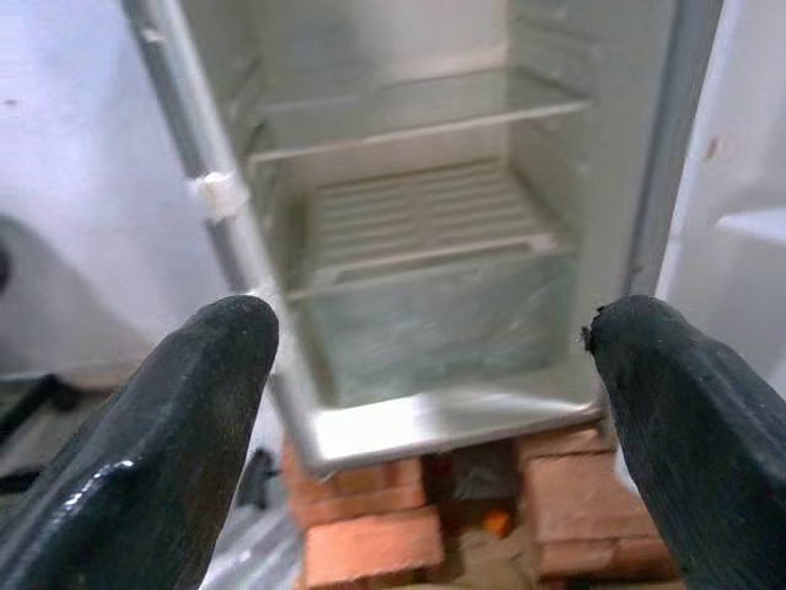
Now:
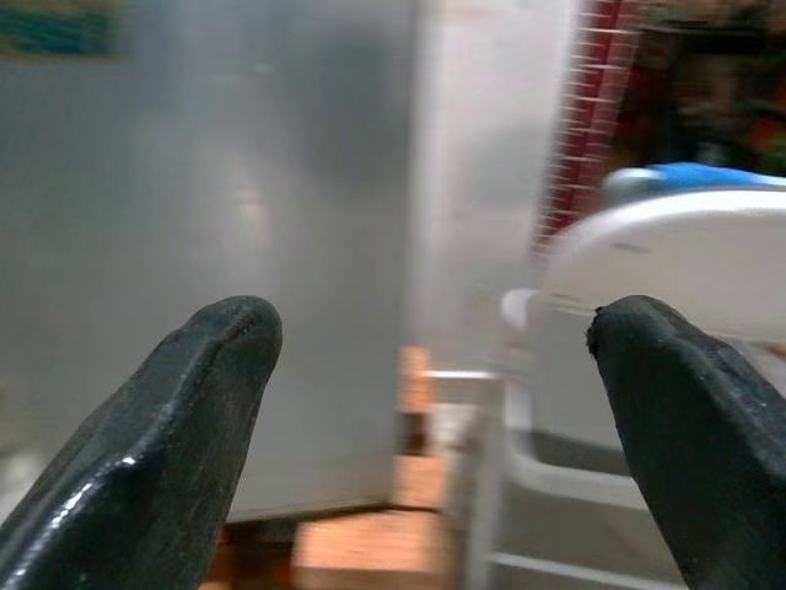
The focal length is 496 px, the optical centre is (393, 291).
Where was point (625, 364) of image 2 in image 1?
on the gripper
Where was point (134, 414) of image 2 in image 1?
on the gripper
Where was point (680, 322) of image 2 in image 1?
on the gripper
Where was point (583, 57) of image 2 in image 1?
out of view
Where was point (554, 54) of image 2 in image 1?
out of view
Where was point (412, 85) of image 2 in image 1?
out of view
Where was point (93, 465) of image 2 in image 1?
on the gripper
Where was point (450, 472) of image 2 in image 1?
hidden
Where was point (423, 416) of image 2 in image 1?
hidden
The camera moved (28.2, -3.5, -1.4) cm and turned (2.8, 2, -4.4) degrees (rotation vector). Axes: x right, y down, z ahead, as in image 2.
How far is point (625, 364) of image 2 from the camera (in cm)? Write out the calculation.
In image 1: it moves with the camera, so can't triangulate
Depth ≈ 9.0 cm
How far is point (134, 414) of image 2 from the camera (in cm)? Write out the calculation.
In image 1: it moves with the camera, so can't triangulate
Depth ≈ 6.1 cm
